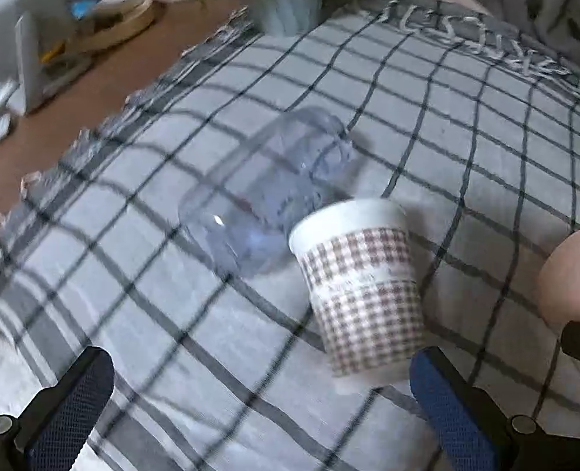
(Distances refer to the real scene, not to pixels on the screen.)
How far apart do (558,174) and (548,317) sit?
0.171m

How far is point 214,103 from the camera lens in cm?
35.5

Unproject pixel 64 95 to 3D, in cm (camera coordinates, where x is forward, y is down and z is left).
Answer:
(42.6, -21.2, 32.6)

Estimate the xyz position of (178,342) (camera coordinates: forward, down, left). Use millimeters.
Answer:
(219, 70, 72)

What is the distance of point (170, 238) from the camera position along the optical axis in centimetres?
26.5

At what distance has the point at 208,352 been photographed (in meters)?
0.215

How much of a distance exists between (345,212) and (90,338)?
0.637 ft

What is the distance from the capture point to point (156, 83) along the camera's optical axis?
39.4 cm

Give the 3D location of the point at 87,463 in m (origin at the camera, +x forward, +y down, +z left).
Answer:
(0.730, 0.629, 0.548)

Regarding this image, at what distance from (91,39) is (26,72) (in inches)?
6.20

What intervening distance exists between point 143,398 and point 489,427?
0.201m

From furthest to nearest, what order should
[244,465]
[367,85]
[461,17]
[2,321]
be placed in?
[461,17], [367,85], [2,321], [244,465]

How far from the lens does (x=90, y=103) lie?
400 millimetres

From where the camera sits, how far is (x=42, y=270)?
0.255m

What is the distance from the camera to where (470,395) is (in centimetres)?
7.9

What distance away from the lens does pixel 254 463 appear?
17.6 centimetres

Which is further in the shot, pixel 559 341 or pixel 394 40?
pixel 394 40

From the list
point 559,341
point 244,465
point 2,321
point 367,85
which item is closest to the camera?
point 244,465

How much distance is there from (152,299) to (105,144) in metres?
0.198

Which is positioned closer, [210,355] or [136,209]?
[210,355]

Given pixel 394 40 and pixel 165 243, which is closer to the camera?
pixel 165 243

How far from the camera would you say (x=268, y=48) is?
42.0cm

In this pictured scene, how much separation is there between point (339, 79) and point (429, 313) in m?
0.271
